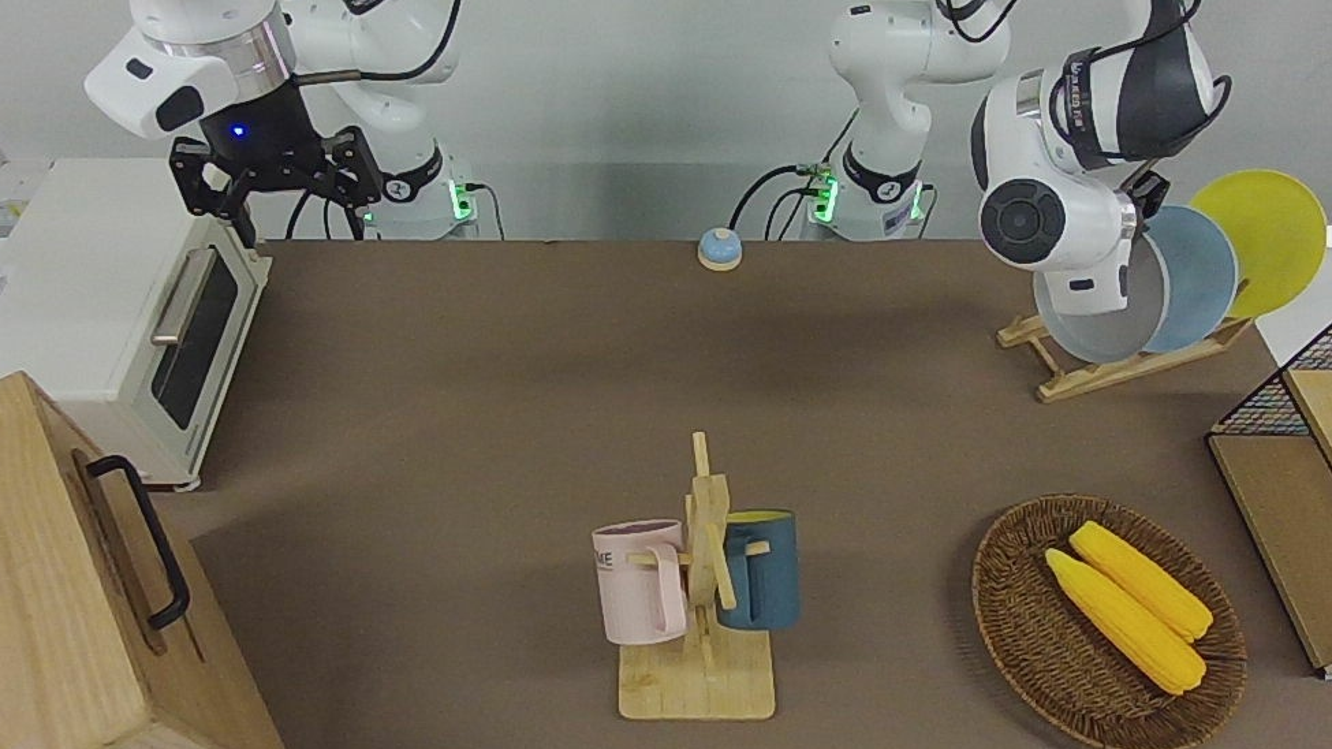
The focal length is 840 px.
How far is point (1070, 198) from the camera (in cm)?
68.9
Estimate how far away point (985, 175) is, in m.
0.760
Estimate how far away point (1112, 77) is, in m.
0.670
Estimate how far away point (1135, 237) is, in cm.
83.7
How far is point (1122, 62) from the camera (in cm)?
66.8
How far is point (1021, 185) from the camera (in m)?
0.696
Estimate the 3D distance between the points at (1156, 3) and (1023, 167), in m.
0.157
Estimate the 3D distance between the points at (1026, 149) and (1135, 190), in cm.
24.1
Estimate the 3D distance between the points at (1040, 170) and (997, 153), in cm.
4.5
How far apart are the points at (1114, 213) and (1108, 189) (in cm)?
2.6
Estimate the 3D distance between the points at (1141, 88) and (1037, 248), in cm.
13.9
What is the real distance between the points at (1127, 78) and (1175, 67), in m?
0.032
